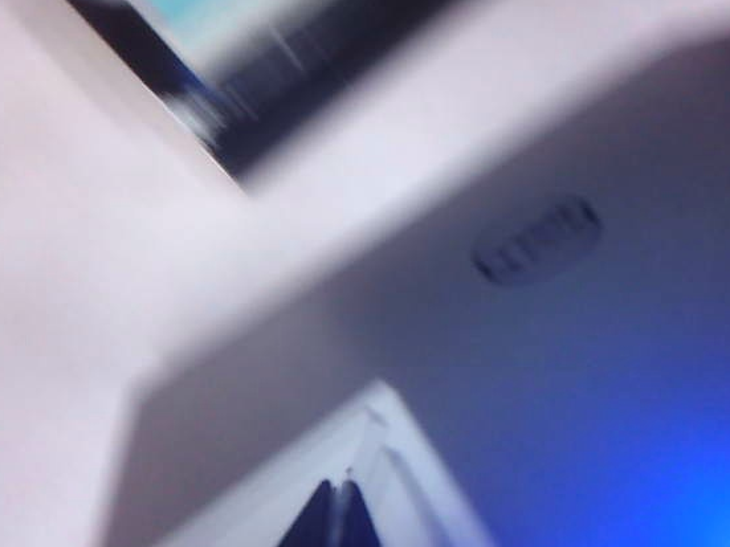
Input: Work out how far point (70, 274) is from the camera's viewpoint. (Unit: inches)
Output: about 11.8 inches
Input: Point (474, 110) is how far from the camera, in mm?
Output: about 309 millimetres
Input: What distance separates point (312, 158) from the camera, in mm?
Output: about 307 millimetres
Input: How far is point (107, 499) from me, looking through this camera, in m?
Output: about 0.278 metres
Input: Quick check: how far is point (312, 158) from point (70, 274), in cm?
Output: about 13.0 centimetres
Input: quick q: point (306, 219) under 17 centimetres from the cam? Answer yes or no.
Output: no
